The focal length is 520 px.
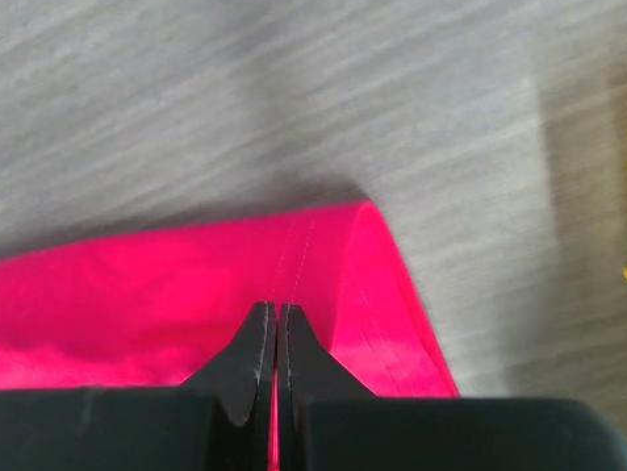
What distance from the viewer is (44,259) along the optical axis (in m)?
0.200

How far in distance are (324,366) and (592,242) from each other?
5.42 inches

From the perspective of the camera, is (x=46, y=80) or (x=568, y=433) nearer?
(x=568, y=433)

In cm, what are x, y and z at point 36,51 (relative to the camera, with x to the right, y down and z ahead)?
(-10.1, -6.7, 18.4)

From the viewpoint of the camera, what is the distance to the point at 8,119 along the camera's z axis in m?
0.193

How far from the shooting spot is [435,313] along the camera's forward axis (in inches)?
8.06

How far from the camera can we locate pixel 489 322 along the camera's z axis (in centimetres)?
20.4

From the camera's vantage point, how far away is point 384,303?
0.196 meters

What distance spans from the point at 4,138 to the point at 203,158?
0.081 meters

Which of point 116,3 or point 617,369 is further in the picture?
point 617,369

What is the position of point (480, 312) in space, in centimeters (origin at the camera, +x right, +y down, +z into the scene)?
(6.5, 3.0, 20.3)

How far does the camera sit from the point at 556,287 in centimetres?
19.6

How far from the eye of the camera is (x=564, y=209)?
7.34 inches

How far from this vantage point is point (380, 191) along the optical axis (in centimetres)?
19.0

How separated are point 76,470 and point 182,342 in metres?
0.170

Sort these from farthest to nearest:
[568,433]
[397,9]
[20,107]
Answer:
[20,107], [397,9], [568,433]

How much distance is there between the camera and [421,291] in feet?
0.664

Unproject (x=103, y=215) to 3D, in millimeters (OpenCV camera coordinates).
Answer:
(-85, -8, 204)

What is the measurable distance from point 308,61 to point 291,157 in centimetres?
3.4

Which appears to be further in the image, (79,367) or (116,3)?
(79,367)

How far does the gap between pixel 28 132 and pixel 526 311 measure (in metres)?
0.205

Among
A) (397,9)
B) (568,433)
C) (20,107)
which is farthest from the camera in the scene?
(20,107)
